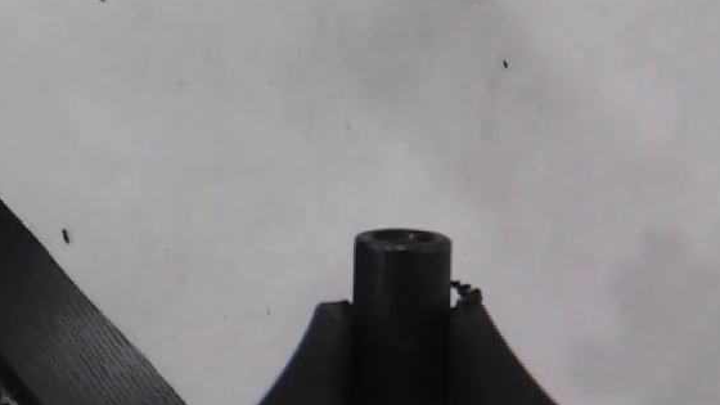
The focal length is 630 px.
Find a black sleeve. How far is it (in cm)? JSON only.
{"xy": [401, 298], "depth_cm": 10.5}
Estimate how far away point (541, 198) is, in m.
0.34
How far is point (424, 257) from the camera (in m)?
0.11
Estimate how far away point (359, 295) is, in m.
0.11
